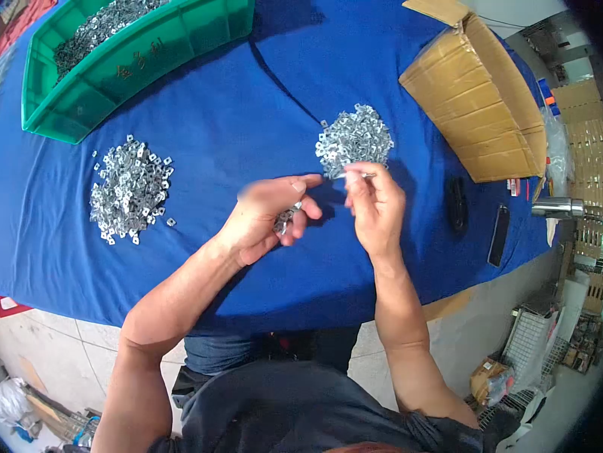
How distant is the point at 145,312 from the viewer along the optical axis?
248mm

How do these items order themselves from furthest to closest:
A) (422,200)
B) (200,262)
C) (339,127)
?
(422,200) > (339,127) > (200,262)

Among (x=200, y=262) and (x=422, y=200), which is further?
(x=422, y=200)

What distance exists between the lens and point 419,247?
1.275 feet

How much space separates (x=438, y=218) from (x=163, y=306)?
480 millimetres

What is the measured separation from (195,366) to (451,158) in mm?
702

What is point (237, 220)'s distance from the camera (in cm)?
26.4

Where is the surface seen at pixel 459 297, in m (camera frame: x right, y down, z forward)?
(1.108, 0.495, 1.288)

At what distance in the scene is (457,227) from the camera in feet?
1.327

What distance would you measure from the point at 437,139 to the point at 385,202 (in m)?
0.264

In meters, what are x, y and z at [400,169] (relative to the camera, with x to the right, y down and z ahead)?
(0.174, -0.098, 0.372)

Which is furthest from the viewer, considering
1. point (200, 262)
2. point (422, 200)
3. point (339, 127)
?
point (422, 200)

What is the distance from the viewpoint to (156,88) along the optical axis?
280 mm

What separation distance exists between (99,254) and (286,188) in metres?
0.338

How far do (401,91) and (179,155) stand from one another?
1.360 feet

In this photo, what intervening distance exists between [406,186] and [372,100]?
6.45 inches

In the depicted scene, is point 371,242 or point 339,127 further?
point 339,127

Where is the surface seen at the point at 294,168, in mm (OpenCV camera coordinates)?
(-9, -86, 339)

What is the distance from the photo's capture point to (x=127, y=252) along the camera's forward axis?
29.6cm

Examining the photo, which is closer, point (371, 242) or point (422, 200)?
point (371, 242)

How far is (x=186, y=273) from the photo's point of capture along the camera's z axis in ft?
0.881

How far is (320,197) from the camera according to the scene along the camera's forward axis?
341mm

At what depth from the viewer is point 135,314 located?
0.812ft
